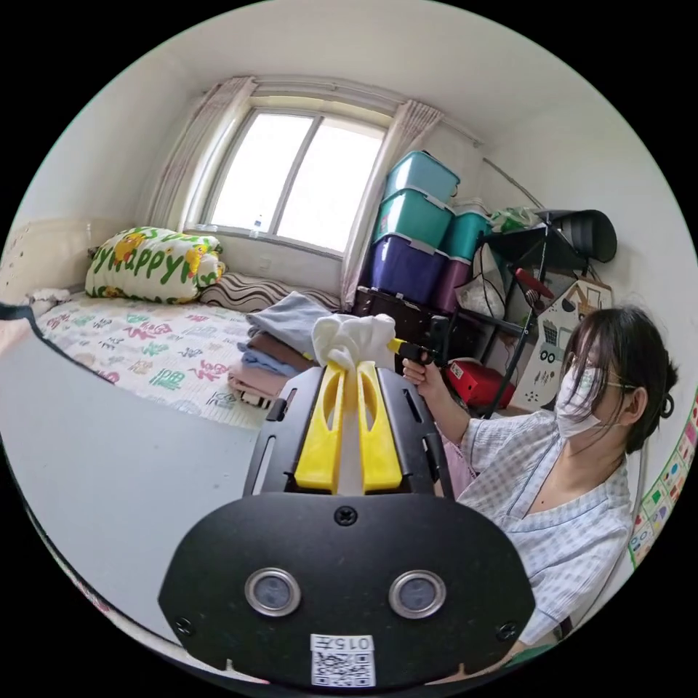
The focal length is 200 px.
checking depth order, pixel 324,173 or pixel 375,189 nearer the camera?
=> Pixel 375,189.
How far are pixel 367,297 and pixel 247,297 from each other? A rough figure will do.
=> Around 89 centimetres.
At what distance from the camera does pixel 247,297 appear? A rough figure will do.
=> Around 139 centimetres.
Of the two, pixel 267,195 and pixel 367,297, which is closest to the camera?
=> Pixel 367,297.
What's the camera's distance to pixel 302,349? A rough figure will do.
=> Around 62 centimetres.
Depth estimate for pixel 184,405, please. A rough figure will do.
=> Around 44 centimetres.
